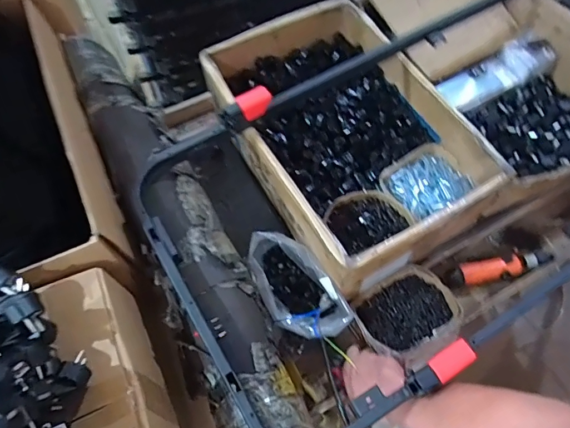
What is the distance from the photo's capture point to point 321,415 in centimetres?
72.4

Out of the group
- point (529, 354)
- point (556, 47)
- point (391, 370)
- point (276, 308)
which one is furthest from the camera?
point (529, 354)

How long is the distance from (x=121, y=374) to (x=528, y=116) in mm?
916

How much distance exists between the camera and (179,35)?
1.996m

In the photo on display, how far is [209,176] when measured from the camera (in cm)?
97.0

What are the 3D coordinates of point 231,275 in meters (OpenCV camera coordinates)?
(-0.079, 0.093, 0.653)

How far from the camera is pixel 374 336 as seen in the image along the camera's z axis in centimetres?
72.6

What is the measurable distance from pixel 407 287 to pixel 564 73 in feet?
2.102

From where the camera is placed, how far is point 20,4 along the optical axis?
795 mm

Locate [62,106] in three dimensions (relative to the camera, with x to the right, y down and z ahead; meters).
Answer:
(-0.343, -0.165, 0.690)

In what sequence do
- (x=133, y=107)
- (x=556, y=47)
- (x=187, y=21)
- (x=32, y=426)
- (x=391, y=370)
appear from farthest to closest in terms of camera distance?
(x=187, y=21) > (x=556, y=47) > (x=133, y=107) > (x=391, y=370) > (x=32, y=426)

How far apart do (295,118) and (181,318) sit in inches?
18.92

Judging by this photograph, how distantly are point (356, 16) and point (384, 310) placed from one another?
2.035ft

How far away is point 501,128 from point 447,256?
302 millimetres

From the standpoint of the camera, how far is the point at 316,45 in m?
1.007

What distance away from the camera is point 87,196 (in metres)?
0.602

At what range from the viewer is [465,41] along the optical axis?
96.6cm

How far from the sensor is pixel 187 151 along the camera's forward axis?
0.701 meters

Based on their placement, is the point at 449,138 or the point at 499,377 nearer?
the point at 449,138

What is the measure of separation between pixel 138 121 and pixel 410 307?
58.4 centimetres

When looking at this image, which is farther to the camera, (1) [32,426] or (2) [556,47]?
(2) [556,47]

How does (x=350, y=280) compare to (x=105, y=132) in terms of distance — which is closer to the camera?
(x=350, y=280)

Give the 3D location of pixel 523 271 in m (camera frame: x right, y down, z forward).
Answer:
(0.461, 0.111, 0.821)
